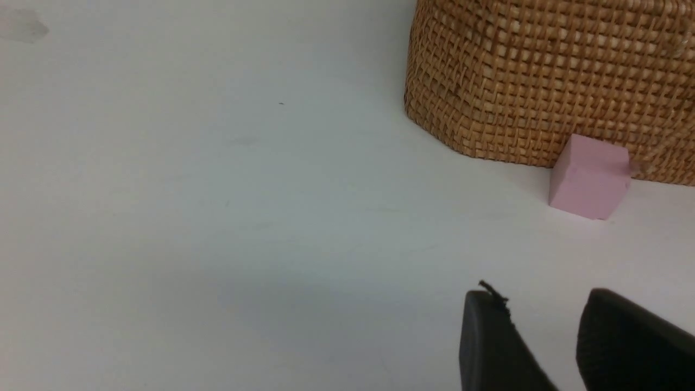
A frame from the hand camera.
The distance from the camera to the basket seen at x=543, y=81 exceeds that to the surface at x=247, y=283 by 4 cm.
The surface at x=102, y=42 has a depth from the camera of 38 cm.
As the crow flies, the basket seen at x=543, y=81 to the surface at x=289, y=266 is 18 cm.
